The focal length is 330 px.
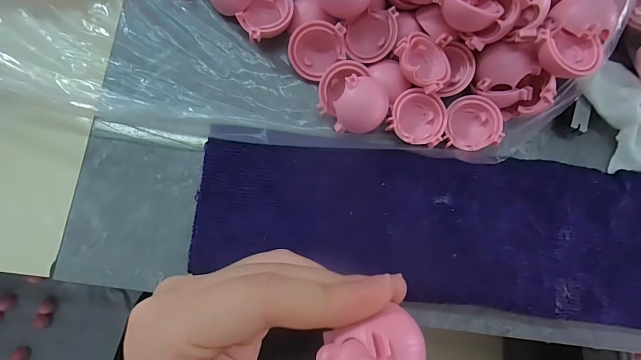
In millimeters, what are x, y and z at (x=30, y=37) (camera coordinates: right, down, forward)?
(-147, -73, 169)

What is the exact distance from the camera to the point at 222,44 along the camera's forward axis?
0.183 metres

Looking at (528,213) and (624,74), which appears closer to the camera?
(528,213)

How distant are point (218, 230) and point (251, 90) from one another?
0.255ft

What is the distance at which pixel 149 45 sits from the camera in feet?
0.583

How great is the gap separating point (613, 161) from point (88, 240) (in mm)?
294

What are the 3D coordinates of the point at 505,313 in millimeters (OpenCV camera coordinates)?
(100, 72, 179)

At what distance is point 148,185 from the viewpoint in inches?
6.65

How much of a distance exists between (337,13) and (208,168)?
0.334ft

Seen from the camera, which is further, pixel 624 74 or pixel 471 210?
pixel 624 74

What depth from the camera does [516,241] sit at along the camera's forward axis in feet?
0.585

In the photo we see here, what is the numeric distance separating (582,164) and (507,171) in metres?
0.055

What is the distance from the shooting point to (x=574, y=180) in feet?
0.617

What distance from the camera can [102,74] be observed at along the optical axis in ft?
0.569

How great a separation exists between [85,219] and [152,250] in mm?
36

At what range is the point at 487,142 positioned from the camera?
17.9 centimetres

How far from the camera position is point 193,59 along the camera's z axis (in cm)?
18.0

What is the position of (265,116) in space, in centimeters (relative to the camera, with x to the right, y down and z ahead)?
(-3.0, -3.5, 18.0)

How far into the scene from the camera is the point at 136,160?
17.0 cm

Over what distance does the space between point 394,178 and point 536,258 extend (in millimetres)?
89

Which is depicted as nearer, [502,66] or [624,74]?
[502,66]
